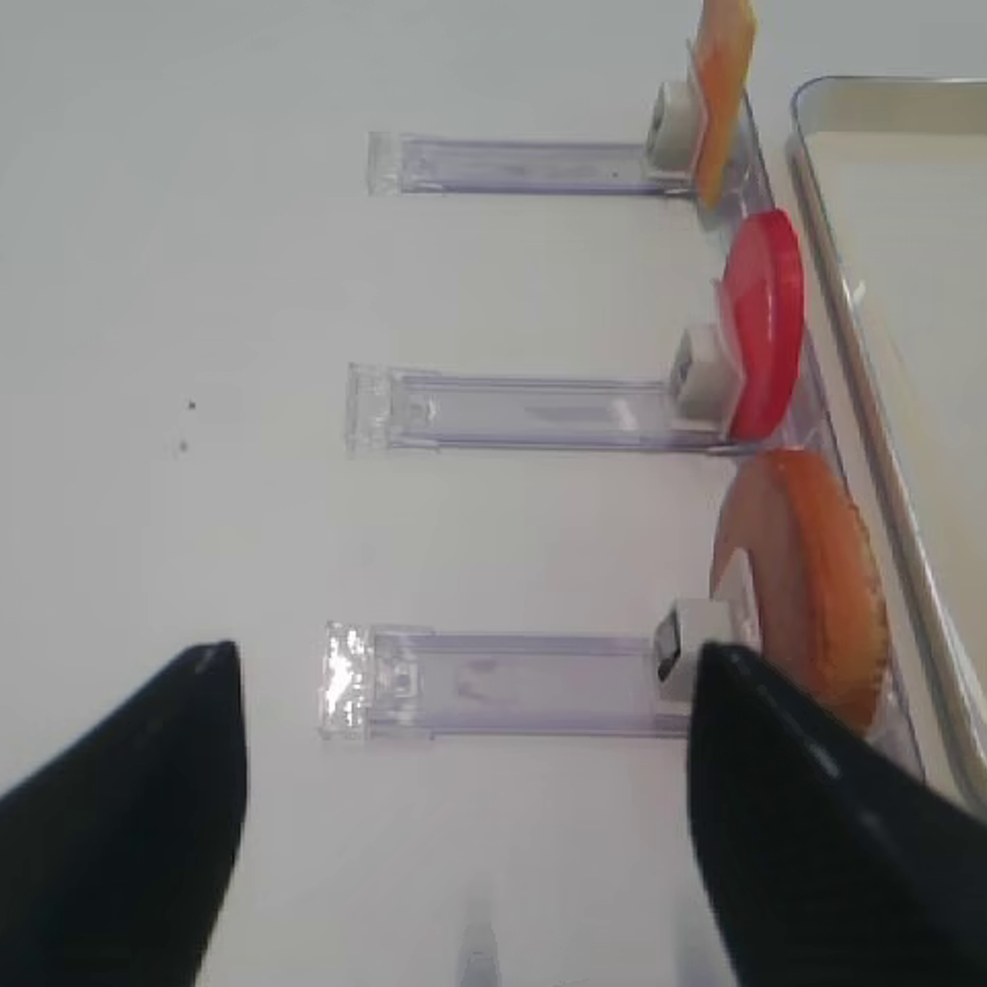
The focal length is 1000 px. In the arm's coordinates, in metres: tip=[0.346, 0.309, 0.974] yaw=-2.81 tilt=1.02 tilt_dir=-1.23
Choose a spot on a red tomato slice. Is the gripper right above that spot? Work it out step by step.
Red tomato slice: pixel (765, 327)
Going straight down, the gripper lands at: (472, 961)
Gap right in the image: about 0.093 m
Gap up in the image: about 0.164 m
Image right, in the arm's axes = (cos(yaw), sin(yaw)) = (cos(-2.81), sin(-2.81)) = (-0.946, -0.326)
Image up, in the arm's axes = (-sin(yaw), cos(yaw)) = (0.326, -0.946)
Move = gap right * image right + gap up * image up = 0.093 * (-0.946, -0.326) + 0.164 * (0.326, -0.946) = (-0.035, -0.185) m
Goal = tip + move = (0.346, 0.309) + (-0.035, -0.185) = (0.311, 0.124) m
Distance to move = sqrt((-0.035)^2 + (-0.185)^2) = 0.188 m
Lined up (within 0.02 m)? 0.188 >= 0.02, so no
